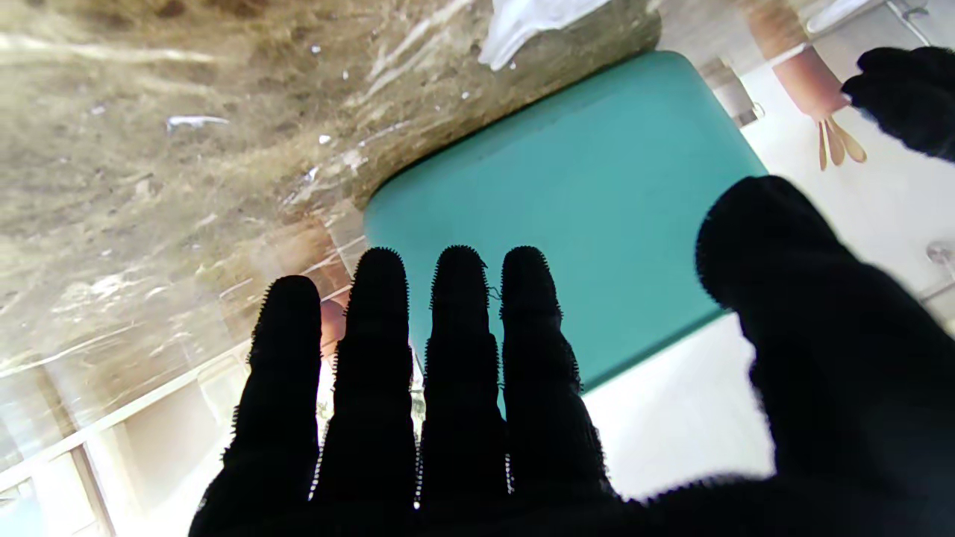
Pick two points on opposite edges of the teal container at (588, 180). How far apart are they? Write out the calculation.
Real size: about 14.7 cm
Edge pixels: (515, 113), (640, 358)
Size in the image = sqrt((640 - 515)^2 + (358 - 113)^2) = 275 px
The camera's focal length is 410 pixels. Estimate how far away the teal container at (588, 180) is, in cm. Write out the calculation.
Depth = focal length * real size / size in the image = 410 * 14.7 / 275 = 21.9 cm
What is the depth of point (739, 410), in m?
0.56
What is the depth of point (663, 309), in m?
0.21
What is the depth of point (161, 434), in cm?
56.6
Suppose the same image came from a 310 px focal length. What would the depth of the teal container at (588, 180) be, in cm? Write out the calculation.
Depth = focal length * real size / size in the image = 310 * 14.7 / 275 = 16.6 cm
